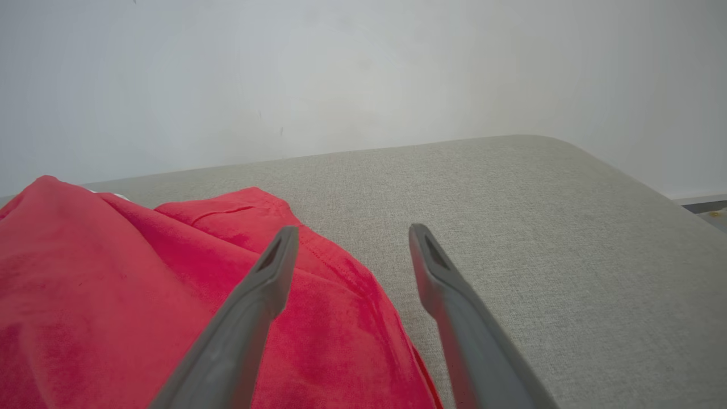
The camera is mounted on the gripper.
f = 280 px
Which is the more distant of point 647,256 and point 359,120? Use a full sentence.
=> Checking point 647,256 against point 359,120, the farther from the camera turns out to be point 359,120.
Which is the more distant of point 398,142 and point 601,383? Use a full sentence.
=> Checking point 398,142 against point 601,383, the farther from the camera turns out to be point 398,142.
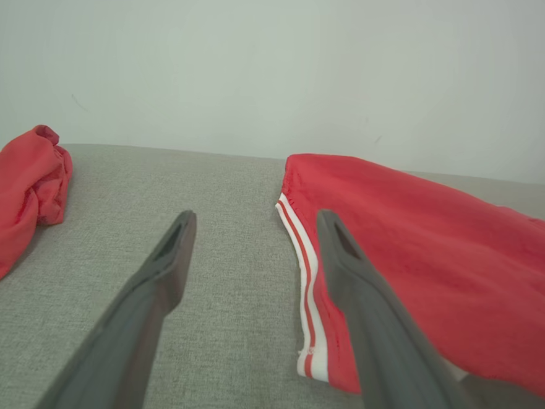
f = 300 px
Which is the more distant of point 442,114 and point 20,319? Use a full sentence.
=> Checking point 442,114 against point 20,319, the farther from the camera turns out to be point 442,114.
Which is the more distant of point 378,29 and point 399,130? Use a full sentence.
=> Checking point 378,29 against point 399,130, the farther from the camera turns out to be point 399,130.
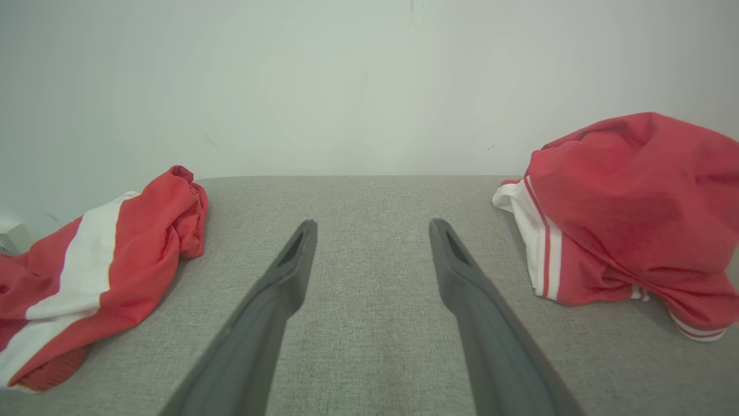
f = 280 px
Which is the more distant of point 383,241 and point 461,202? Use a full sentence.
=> Checking point 383,241 against point 461,202, the farther from the camera turns out to be point 461,202.
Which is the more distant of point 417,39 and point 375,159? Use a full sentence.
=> Checking point 417,39 against point 375,159, the farther from the camera turns out to be point 375,159.
